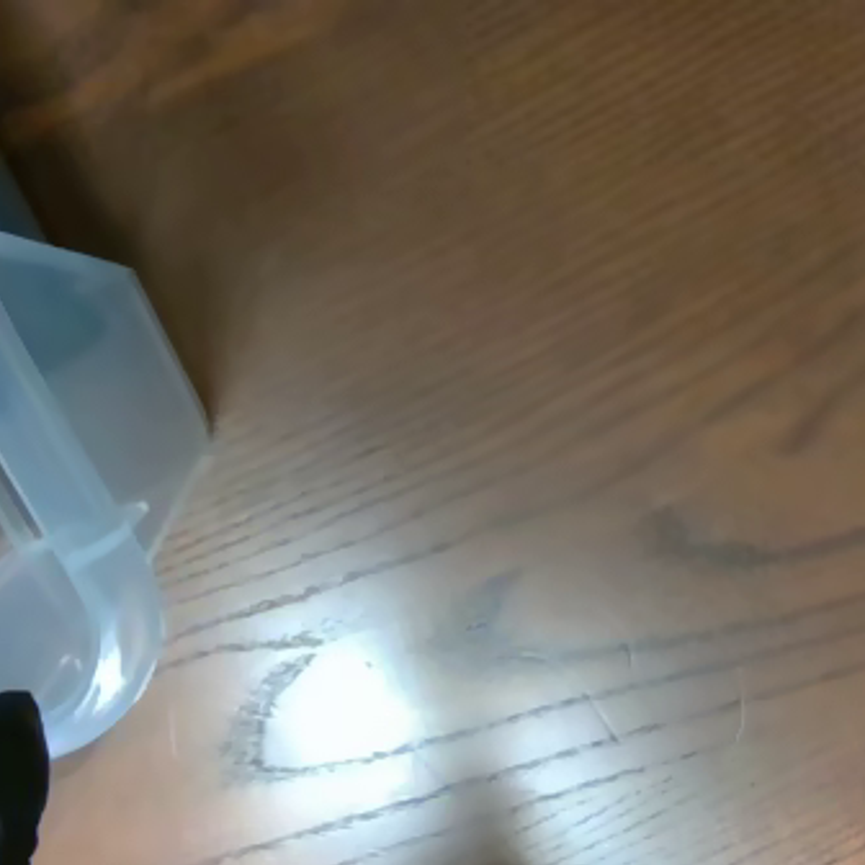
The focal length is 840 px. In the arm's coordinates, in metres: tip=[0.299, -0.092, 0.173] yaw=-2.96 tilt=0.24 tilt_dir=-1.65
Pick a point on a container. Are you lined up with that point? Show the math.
Container: pixel (45, 454)
Going straight down, the gripper lands at: (426, 453)
Offset right in the picture ~ -0.066 m
Offset up in the picture ~ 0.026 m
Picture right, in the arm's axes = (cos(yaw), sin(yaw)) = (cos(-2.96), sin(-2.96)) = (-0.984, -0.181)
Picture up, in the arm's axes = (-sin(yaw), cos(yaw)) = (0.181, -0.984)
Move = offset right * picture right + offset up * picture up = -0.066 * (-0.984, -0.181) + 0.026 * (0.181, -0.984) = (0.070, -0.014) m
Target = tip + move = (0.299, -0.092) + (0.070, -0.014) = (0.369, -0.106) m
Length of the move = sqrt(0.070**2 + (-0.014)**2) = 0.071 m
Lined up (within 0.02 m)? 0.071 >= 0.02, so no
